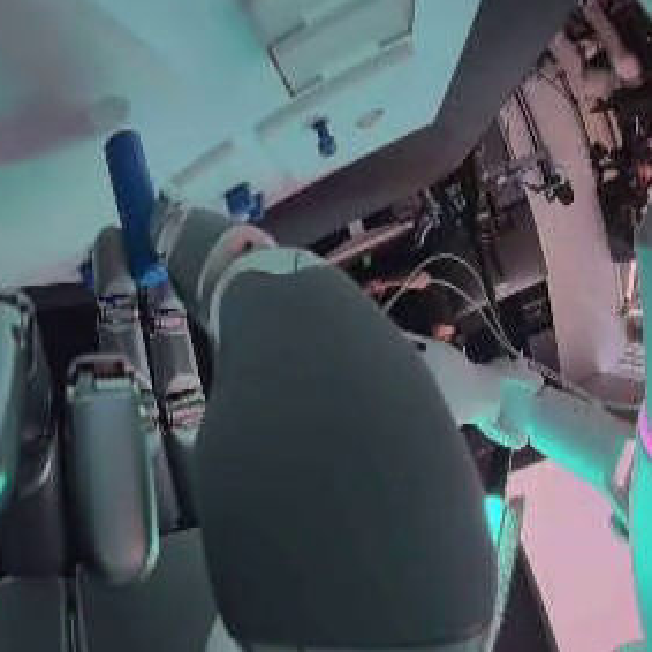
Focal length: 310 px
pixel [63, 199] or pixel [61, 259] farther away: pixel [61, 259]
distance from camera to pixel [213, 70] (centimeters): 12
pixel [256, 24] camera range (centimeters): 10
